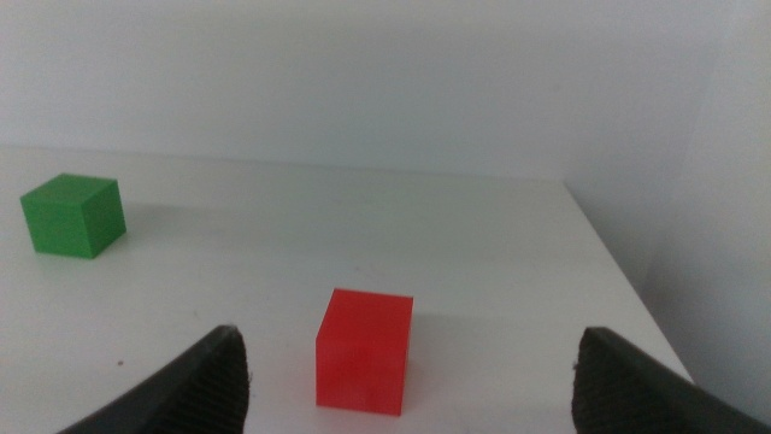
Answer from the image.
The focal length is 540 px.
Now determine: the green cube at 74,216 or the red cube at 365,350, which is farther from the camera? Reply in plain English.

I think the green cube.

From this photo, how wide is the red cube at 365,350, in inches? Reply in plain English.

About 2.0 in across.

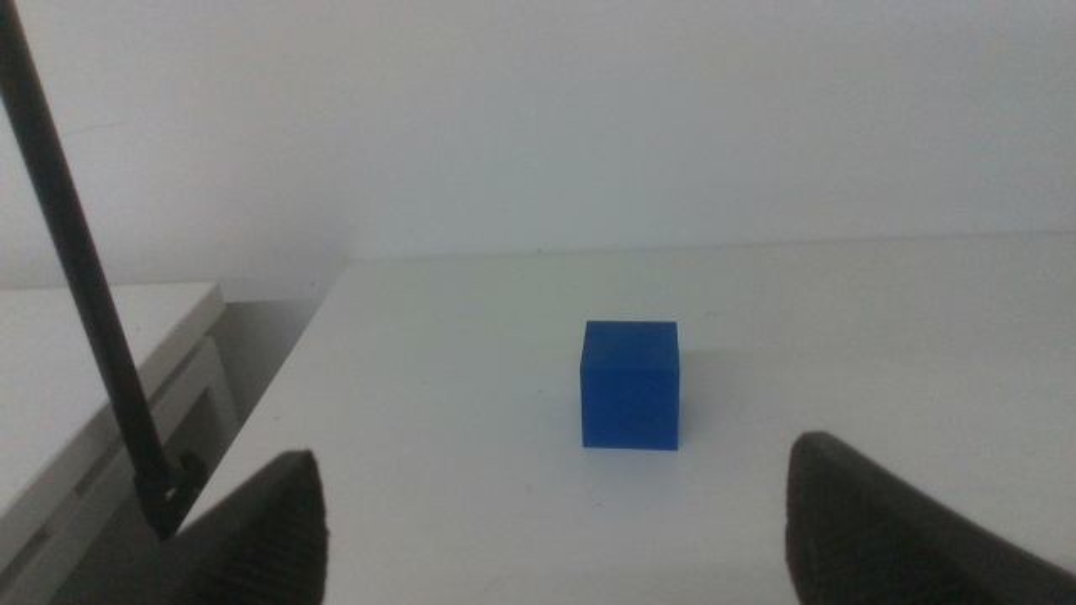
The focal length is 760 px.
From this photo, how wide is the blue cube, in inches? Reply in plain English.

About 2.0 in across.

